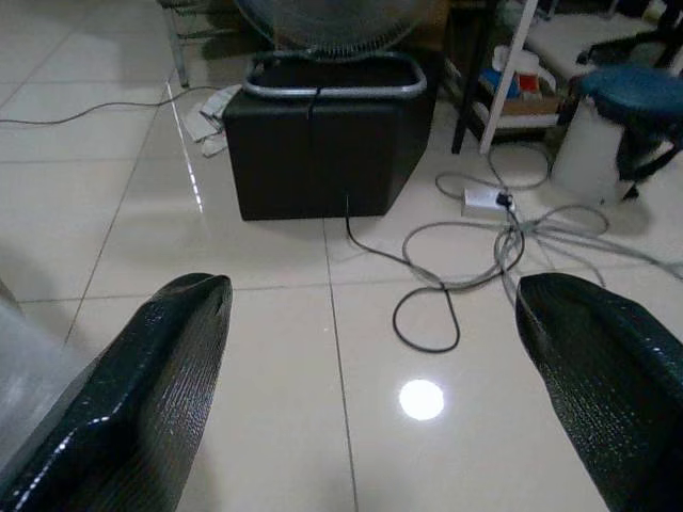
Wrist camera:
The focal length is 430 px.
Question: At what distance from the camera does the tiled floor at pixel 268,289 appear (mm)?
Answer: 940 millimeters

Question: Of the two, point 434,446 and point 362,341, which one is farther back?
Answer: point 362,341

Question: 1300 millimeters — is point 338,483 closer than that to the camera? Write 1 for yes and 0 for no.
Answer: 1

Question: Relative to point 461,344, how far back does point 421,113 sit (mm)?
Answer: 203 millimeters

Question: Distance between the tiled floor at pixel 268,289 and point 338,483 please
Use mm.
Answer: 411 millimeters

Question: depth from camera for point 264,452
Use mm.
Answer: 722 millimeters

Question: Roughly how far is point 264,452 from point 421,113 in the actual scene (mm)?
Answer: 824 millimeters

